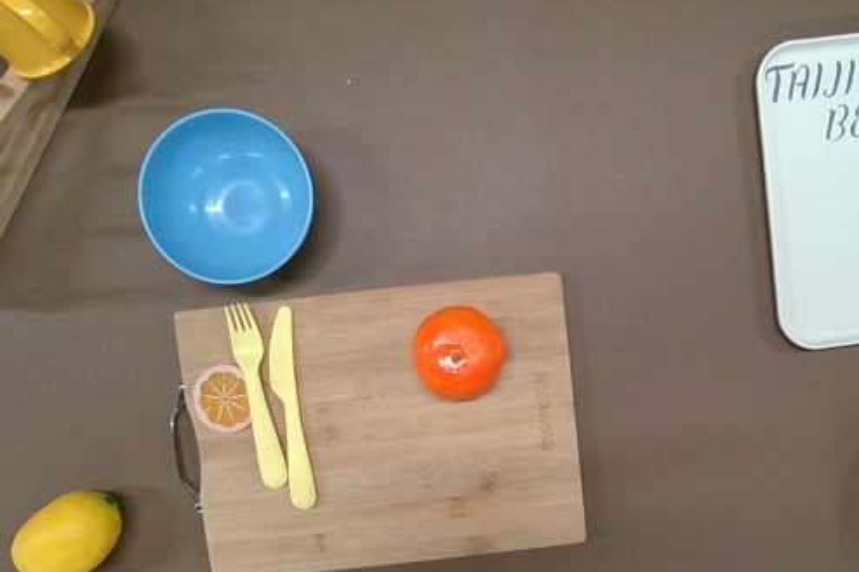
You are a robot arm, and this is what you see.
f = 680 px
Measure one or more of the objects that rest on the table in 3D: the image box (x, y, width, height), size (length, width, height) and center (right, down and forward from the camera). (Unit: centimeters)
- blue bowl: [137, 108, 178, 177], [13.0, 13.0, 4.3], [-15.8, -6.8, 57.9] cm

